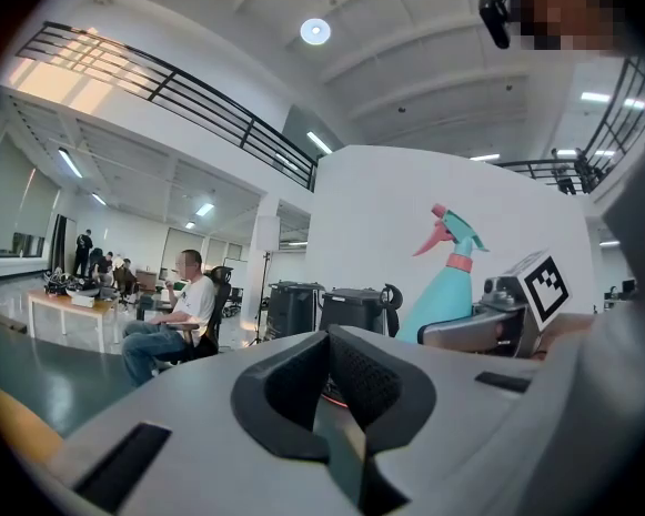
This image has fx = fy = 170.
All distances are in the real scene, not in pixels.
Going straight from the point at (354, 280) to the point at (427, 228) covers 1.18 m.
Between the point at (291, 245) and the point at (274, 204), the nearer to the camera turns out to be the point at (274, 204).
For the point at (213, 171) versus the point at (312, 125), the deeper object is the point at (312, 125).
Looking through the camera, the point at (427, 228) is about 1.85 m away.
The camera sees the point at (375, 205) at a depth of 2.29 m.
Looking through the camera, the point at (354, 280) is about 2.32 m away.
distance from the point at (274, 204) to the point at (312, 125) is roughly 2.83 m
